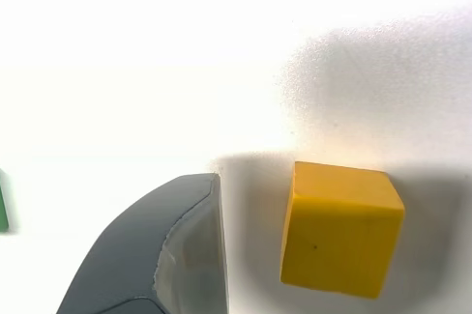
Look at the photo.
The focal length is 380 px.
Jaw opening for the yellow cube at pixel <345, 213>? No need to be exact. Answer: 4 cm
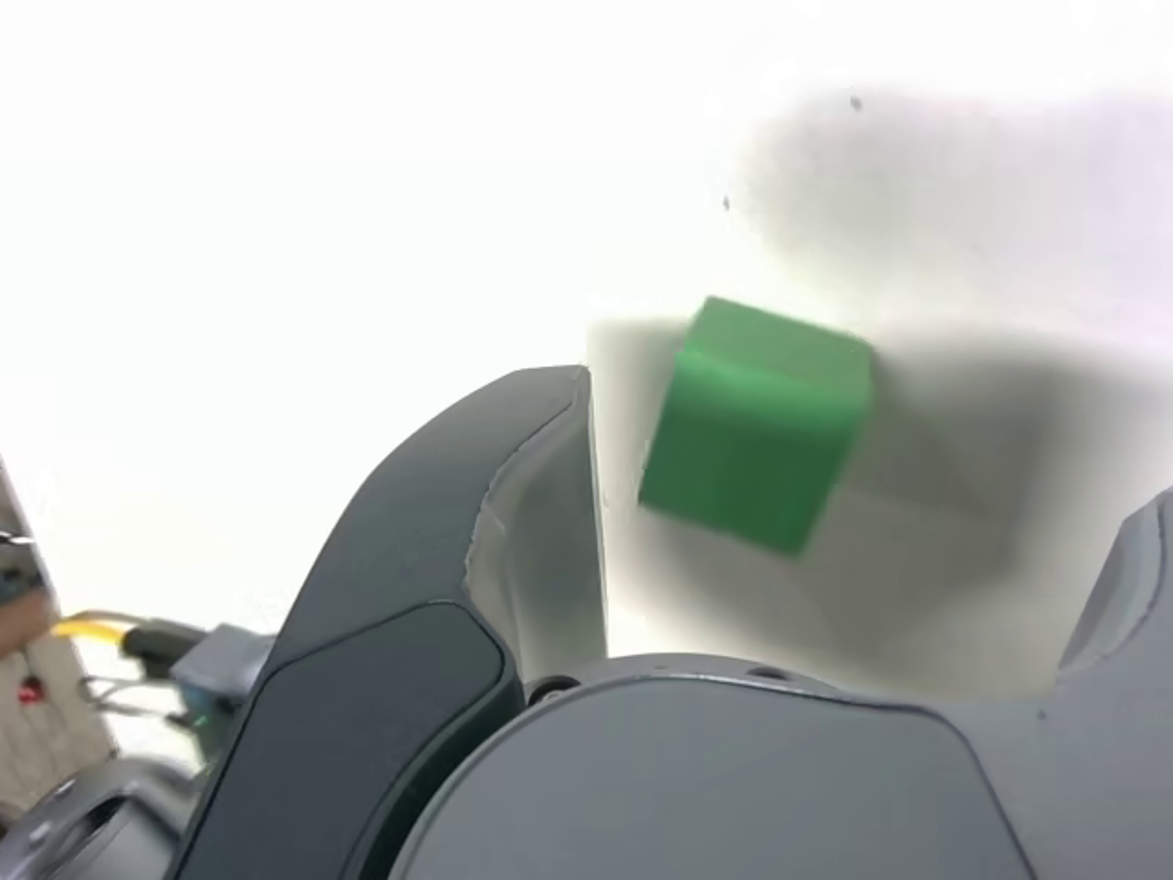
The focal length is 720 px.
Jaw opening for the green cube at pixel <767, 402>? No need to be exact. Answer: 4 cm
